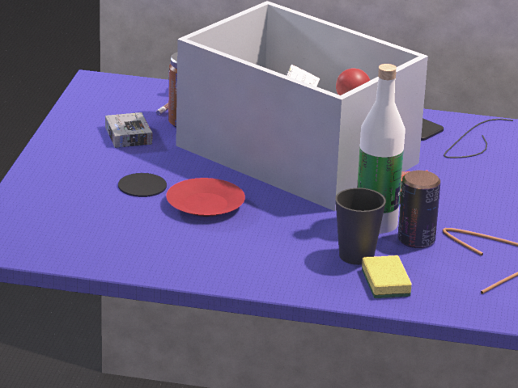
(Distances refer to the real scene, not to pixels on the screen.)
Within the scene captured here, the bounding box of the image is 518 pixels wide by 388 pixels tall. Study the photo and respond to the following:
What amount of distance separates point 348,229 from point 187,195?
0.363 meters

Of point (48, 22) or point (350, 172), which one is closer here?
point (350, 172)

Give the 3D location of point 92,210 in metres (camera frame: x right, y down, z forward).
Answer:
(-0.294, 0.029, 3.312)

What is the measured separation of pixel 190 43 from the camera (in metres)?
3.432

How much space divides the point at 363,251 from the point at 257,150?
14.07 inches

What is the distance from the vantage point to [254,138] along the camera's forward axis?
11.181ft

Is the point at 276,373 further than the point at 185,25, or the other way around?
the point at 276,373

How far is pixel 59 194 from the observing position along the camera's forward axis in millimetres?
3361

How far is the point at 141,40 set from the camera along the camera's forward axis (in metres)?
4.012

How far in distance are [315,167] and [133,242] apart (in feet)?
1.184

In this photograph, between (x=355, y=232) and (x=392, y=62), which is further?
(x=392, y=62)

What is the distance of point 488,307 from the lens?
120.68 inches

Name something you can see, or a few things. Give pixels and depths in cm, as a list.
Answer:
- coaster [142, 184]: 339.7 cm
- plate [205, 196]: 336.4 cm

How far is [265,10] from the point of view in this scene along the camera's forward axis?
11.850 feet

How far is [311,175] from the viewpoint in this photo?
131.83 inches

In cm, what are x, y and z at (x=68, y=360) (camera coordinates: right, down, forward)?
(-45.6, 39.8, 447.5)

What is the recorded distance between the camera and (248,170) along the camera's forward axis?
3447mm

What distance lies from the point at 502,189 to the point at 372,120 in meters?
0.371
